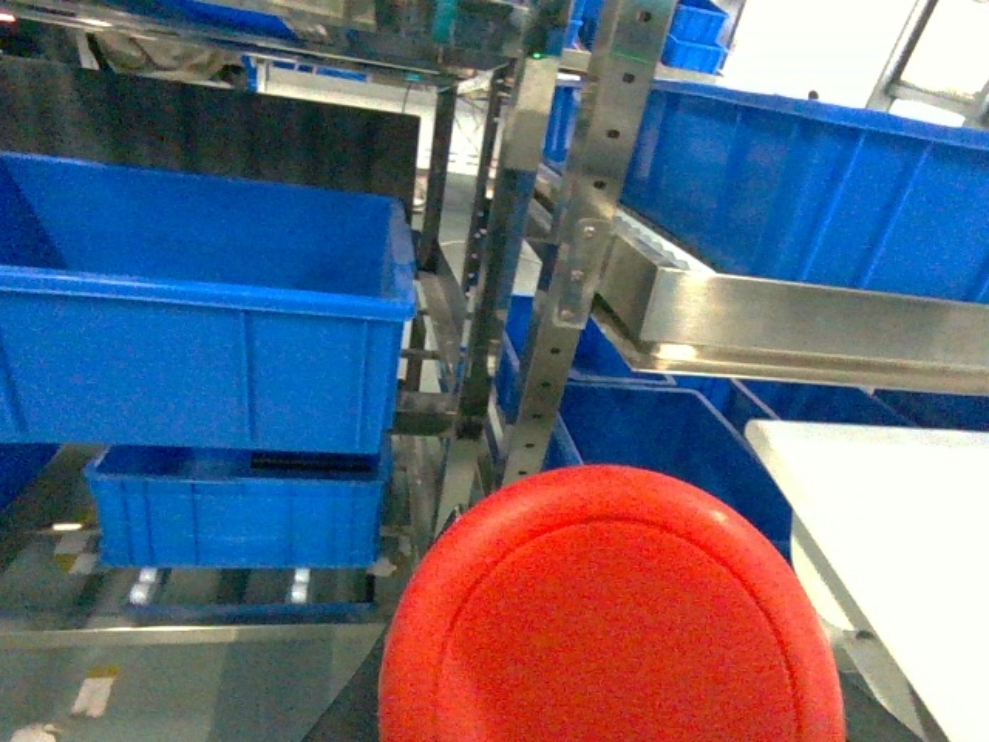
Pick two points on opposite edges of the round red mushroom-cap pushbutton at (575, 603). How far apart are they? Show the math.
Actual size ≈ 4.6 cm
Endpoints: (401, 603), (810, 603)
Size in the image = 810 - 401 = 409 px
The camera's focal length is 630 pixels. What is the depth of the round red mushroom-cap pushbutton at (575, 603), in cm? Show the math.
Depth = focal length × actual size / size in the image = 630 × 4.6 / 409 = 7.1 cm
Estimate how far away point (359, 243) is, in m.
0.789
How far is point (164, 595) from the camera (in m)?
1.052
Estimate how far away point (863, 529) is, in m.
0.579
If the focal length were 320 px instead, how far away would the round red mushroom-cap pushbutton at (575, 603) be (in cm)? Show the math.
Depth = focal length × actual size / size in the image = 320 × 4.6 / 409 = 3.6 cm
